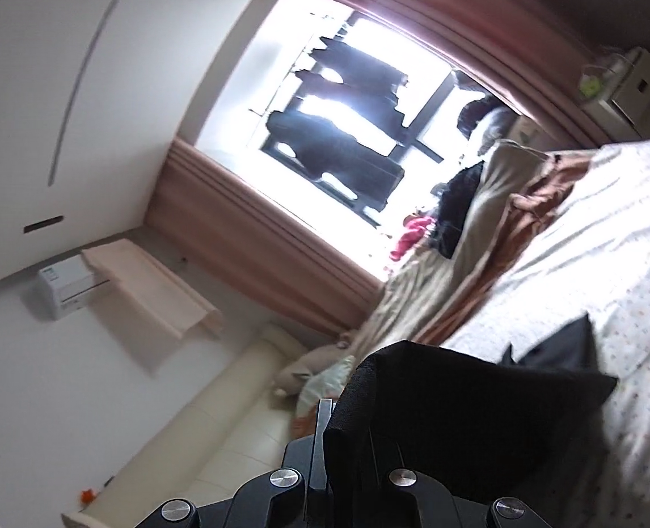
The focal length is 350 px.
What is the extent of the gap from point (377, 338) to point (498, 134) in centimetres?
122.0

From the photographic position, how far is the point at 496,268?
1.008m

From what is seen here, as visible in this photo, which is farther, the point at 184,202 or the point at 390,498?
the point at 184,202

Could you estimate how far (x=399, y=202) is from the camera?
102.31 inches

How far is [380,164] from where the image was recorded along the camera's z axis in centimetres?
222.6

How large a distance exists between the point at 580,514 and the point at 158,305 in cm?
196.8

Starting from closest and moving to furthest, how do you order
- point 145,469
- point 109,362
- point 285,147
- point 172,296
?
point 145,469, point 109,362, point 172,296, point 285,147

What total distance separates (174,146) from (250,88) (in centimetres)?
69.8

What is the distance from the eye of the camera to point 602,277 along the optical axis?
45.6cm

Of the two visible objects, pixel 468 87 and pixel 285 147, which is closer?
pixel 468 87

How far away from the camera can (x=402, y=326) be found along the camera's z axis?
146.9cm

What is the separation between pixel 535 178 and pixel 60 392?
2.174 m

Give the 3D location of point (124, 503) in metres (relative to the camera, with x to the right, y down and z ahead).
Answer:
(-0.789, 0.869, 0.933)

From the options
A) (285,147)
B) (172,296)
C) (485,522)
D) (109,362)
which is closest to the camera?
(485,522)

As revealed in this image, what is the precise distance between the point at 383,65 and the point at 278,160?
1416mm

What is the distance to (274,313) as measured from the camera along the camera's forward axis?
88.72 inches

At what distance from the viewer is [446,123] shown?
244.0 cm

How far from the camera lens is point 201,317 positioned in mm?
1914

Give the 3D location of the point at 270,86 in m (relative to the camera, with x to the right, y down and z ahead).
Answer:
(-0.421, -1.383, 2.431)

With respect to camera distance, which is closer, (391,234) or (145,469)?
(145,469)

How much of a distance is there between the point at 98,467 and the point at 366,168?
2220 millimetres

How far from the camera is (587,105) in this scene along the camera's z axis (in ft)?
3.710

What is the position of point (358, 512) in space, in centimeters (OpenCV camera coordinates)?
(0.7, 5.4, 6.2)
